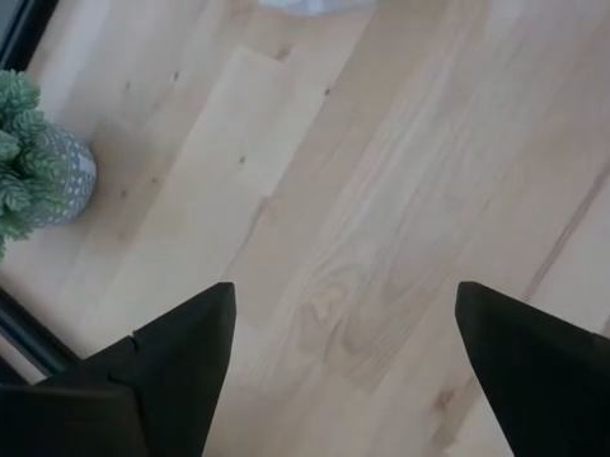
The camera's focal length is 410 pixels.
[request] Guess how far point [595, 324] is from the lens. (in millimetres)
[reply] 247 millimetres
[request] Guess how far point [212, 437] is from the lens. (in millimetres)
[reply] 323 millimetres
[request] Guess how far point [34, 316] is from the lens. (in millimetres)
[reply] 391 millimetres
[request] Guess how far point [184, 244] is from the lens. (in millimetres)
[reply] 344 millimetres
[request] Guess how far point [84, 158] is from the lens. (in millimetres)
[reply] 353 millimetres
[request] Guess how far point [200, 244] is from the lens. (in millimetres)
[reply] 339 millimetres
